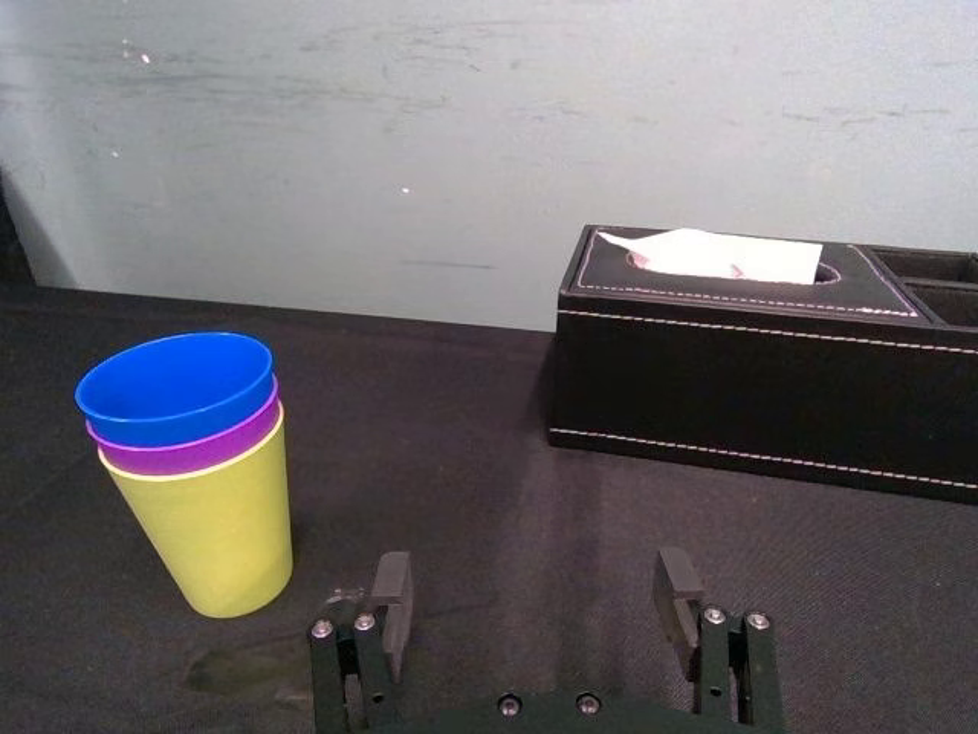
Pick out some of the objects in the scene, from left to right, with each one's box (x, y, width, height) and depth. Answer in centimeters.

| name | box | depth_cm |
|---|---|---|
| blue cup | [75, 332, 199, 115] | 23.7 |
| purple cup | [86, 378, 194, 98] | 20.0 |
| yellow cup | [99, 407, 193, 211] | 21.6 |
| black leather tissue box | [549, 225, 429, 278] | 28.3 |
| white tissue | [599, 228, 223, 56] | 33.7 |

